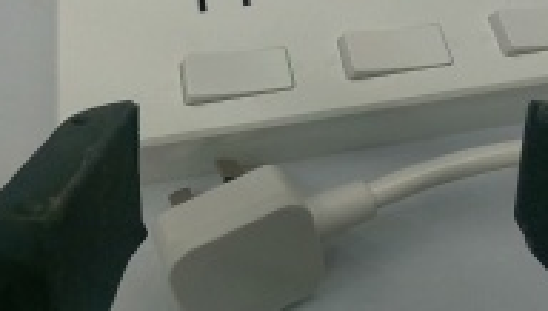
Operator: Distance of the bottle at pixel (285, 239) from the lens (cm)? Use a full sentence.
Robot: This photo doesn't show any bottle.
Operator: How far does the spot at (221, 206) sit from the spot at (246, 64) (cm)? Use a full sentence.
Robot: Measured in 3D, the distance from the spot at (246, 64) to the spot at (221, 206) is 4.5cm.
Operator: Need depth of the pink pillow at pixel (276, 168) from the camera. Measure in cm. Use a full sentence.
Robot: I don't see the pink pillow anywhere in the frame.
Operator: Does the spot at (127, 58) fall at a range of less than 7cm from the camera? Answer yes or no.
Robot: No.
